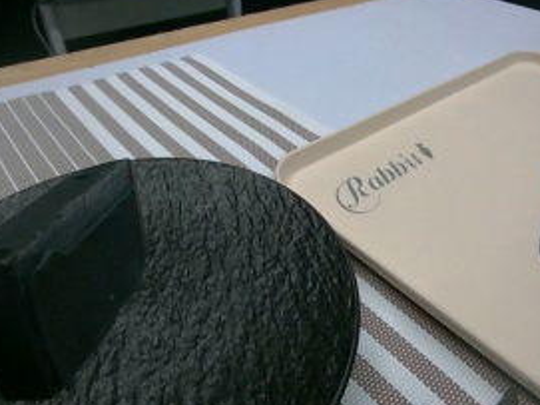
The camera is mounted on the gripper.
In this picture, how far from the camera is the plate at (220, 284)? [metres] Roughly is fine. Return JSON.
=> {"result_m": 0.22}
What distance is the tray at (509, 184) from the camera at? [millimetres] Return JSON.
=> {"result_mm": 291}
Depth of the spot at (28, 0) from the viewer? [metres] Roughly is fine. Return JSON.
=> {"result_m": 1.32}
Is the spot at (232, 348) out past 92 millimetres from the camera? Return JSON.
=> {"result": true}
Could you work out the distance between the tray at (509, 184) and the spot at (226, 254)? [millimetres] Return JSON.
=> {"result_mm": 205}
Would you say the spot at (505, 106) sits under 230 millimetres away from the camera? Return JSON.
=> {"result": false}
